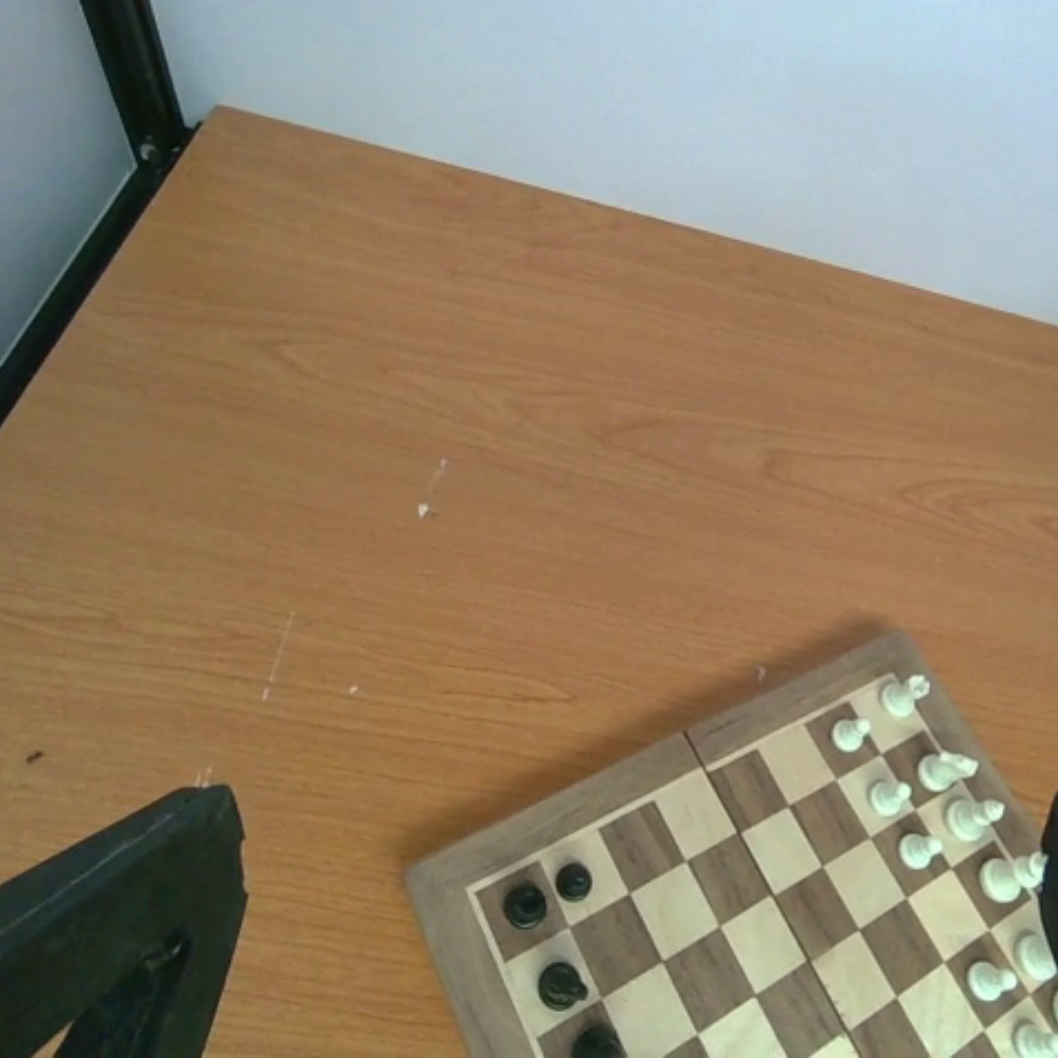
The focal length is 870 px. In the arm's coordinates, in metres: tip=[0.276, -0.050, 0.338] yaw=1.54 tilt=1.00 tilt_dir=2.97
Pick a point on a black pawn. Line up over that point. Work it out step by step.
Black pawn: pixel (573, 879)
Where the gripper would land: (478, 1002)
Error right in the image ≈ 0.035 m
Error up in the image ≈ 0.047 m
Image right, in the arm's axes = (cos(yaw), sin(yaw)) = (cos(1.54), sin(1.54)) = (0.031, 1.000)
Image up, in the arm's axes = (-sin(yaw), cos(yaw)) = (-1.000, 0.031)
Move = error right × image right + error up × image up = 0.035 × (0.031, 1.000) + 0.047 × (-1.000, 0.031) = (-0.046, 0.036) m
New position = tip + move = (0.276, -0.050) + (-0.046, 0.036) = (0.230, -0.014) m
Distance to move = √((-0.046)² + 0.036²) = 0.058 m
Lined up already (within 0.02 m)? 0.058 ≥ 0.02, so no
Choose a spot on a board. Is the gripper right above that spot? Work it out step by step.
Board: pixel (750, 923)
Where the gripper would land: (478, 1002)
Error right in the image ≈ 0.116 m
Error up in the image ≈ 0.034 m
Image right, in the arm's axes = (cos(yaw), sin(yaw)) = (cos(1.54), sin(1.54)) = (0.031, 1.000)
Image up, in the arm's axes = (-sin(yaw), cos(yaw)) = (-1.000, 0.031)
Move = error right × image right + error up × image up = 0.116 × (0.031, 1.000) + 0.034 × (-1.000, 0.031) = (-0.030, 0.117) m
New position = tip + move = (0.276, -0.050) + (-0.030, 0.117) = (0.246, 0.067) m
Distance to move = √((-0.030)² + 0.117²) = 0.121 m
Lined up (within 0.02 m)? 0.121 ≥ 0.02, so no
